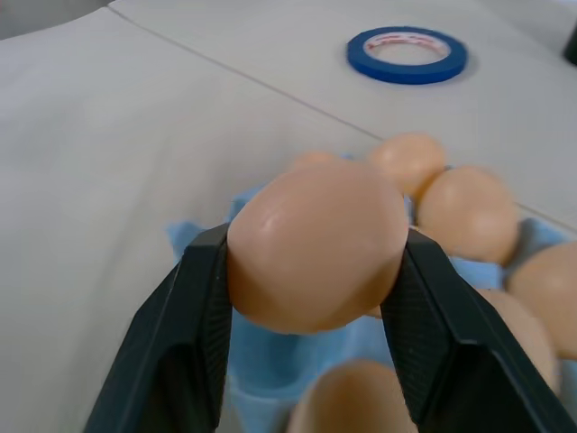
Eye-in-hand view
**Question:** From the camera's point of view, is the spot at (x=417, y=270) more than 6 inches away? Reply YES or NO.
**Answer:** NO

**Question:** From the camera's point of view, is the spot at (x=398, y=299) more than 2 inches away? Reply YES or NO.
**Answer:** YES

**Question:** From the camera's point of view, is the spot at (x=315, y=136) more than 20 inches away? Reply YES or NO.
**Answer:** NO

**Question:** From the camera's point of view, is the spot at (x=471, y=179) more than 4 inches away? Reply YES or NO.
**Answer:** YES

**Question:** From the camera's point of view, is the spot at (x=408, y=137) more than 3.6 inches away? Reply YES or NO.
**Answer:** YES

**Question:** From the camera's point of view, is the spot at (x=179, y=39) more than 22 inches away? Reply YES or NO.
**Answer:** NO

